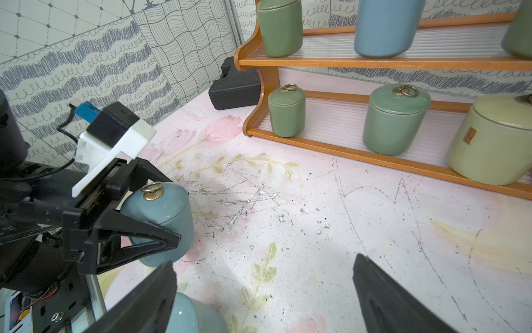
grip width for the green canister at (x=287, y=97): 0.070 m
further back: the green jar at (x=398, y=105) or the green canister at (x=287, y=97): The green canister
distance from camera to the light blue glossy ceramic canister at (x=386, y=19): 0.229 m
